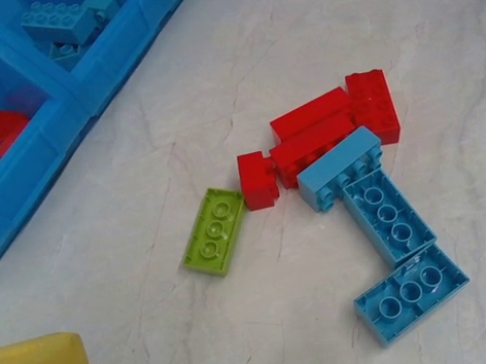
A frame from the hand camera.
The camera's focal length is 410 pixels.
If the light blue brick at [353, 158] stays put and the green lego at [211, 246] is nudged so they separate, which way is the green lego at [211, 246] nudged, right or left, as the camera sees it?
left

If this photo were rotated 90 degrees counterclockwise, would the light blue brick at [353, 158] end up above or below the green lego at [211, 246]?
above

